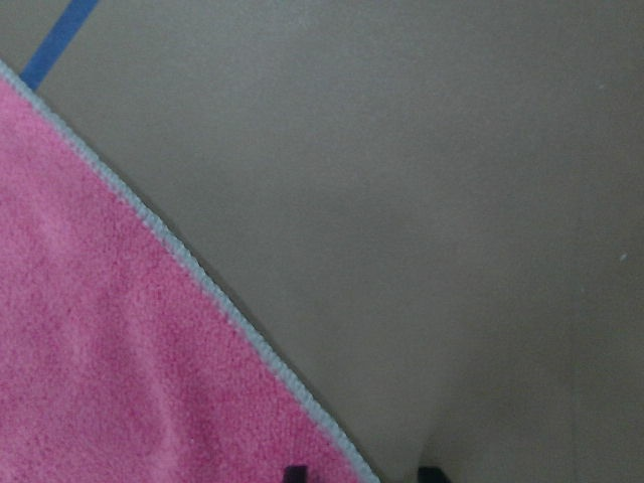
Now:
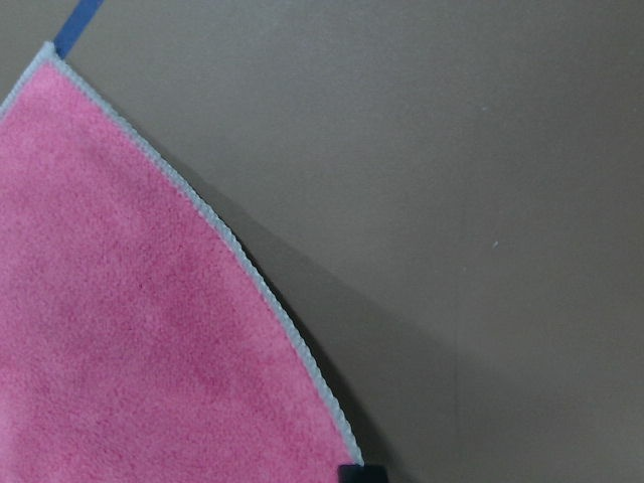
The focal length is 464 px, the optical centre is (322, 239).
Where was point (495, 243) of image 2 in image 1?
[621, 256]
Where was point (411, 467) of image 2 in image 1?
out of view
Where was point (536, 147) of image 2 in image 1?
out of view
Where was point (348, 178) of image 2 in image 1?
[424, 178]
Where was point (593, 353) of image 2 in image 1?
out of view
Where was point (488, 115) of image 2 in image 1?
[606, 94]
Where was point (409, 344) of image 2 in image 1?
[508, 390]
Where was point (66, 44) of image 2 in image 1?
[71, 27]
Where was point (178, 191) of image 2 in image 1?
moved
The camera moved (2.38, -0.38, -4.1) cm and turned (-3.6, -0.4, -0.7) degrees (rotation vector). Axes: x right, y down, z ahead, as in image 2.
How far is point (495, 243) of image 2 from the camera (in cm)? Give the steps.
Same point in image 1: (621, 256)
Lens distortion: small
Corrected for the turn = (621, 256) rotated by (3.6, 0.4, 0.7) degrees = (625, 231)
Disparity in x = 625 − 495 = 130 px
Pixels from centre = 625 − 322 = 303 px
Depth = (focal length × move right − pixels from centre × move ahead) ÷ disparity = (464 × 2.38 − 303 × (-4.1)) ÷ 130 = (1104.32 − (-1242.3)) ÷ 130 = 2346.62 ÷ 130 = 18.1 cm
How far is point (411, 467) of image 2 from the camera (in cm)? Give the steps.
Same point in image 1: out of view, so can't triangulate
Depth by eye ≈ 19.2 cm
